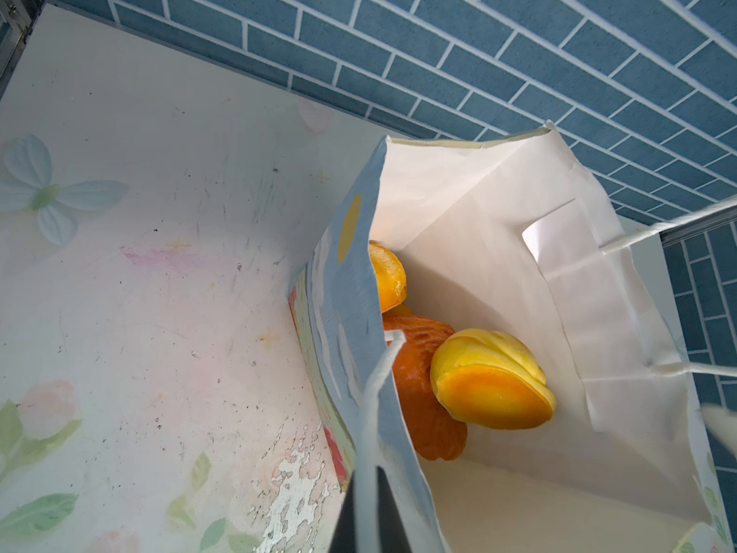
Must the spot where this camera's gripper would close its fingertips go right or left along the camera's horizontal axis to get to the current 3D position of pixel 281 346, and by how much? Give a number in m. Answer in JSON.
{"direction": "left", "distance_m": 0.099}

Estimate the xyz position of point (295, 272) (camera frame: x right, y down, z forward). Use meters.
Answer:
(-0.091, -0.003, 0.386)

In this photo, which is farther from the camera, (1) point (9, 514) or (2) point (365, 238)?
(1) point (9, 514)

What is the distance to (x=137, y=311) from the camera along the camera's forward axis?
31.5 cm

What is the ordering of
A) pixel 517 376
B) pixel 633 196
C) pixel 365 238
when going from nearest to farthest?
1. pixel 365 238
2. pixel 517 376
3. pixel 633 196

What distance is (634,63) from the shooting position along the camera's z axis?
42.9cm

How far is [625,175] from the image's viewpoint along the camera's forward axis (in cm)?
60.4

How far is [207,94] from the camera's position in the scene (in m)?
0.423

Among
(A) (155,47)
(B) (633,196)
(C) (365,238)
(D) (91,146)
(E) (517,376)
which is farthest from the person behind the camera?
(B) (633,196)

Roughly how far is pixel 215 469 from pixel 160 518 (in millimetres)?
55

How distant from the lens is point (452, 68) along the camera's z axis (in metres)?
0.450

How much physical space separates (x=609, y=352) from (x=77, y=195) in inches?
18.97

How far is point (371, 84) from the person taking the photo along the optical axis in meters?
0.479

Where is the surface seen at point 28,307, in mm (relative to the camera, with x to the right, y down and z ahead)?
(-319, 27, 286)

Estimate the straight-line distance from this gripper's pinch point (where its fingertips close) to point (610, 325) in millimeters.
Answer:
155

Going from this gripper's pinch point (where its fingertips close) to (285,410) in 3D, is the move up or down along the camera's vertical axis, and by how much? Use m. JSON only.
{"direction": "down", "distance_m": 0.081}

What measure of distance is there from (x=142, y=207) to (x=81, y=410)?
20.0 centimetres

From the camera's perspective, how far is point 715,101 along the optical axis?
470 mm

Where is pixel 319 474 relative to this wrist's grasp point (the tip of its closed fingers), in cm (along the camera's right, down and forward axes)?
(-5.2, 14.5, 23.4)

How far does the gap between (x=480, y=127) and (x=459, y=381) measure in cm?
45.5

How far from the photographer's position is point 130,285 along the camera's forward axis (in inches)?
12.60

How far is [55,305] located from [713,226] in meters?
1.137

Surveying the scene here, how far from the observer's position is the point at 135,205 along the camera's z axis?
34.8 centimetres

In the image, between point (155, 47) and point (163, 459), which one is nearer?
point (163, 459)

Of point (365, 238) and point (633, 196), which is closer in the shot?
point (365, 238)

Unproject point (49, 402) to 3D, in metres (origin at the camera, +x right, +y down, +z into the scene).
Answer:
(-0.288, 0.105, 0.268)

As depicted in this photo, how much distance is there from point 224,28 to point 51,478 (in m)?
0.500
